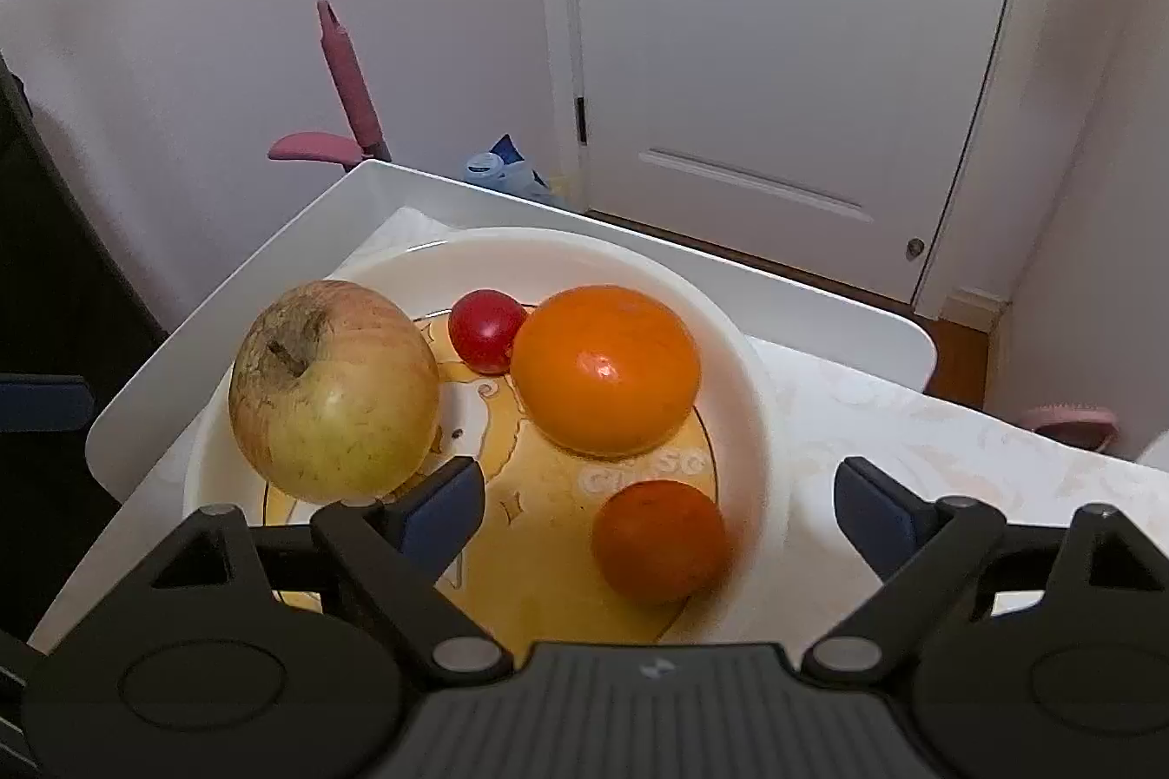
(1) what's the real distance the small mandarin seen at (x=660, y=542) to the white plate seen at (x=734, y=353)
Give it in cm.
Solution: 7.2 cm
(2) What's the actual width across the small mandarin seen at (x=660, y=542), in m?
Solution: 0.038 m
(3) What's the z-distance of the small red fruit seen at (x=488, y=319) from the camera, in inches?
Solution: 9.0 in
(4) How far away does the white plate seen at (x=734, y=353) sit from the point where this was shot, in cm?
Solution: 21.3 cm
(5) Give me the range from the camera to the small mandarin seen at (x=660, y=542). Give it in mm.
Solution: 165 mm
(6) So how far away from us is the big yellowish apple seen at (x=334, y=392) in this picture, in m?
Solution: 0.163 m
